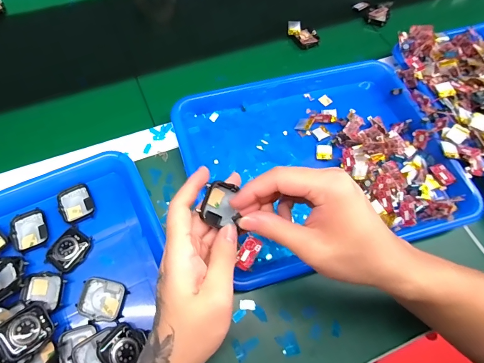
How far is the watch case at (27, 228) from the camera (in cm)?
36.2
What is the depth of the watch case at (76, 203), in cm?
37.7
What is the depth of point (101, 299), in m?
0.322
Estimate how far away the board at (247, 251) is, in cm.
26.9
